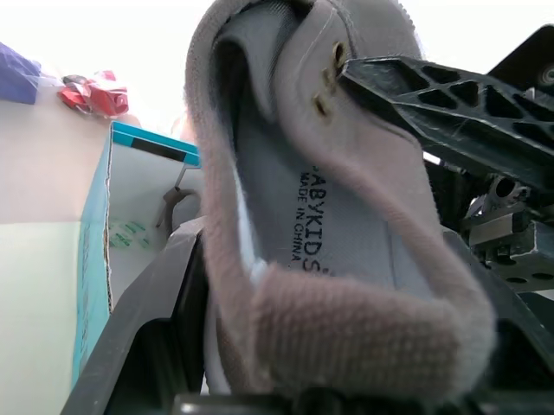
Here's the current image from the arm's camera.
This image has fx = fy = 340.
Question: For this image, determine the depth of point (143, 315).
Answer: 62 mm.

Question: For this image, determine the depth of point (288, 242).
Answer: 86 mm.

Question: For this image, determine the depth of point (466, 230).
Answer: 127 mm.

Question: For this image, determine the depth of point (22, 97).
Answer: 369 mm.

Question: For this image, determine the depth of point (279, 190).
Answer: 89 mm.

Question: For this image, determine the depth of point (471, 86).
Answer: 96 mm.

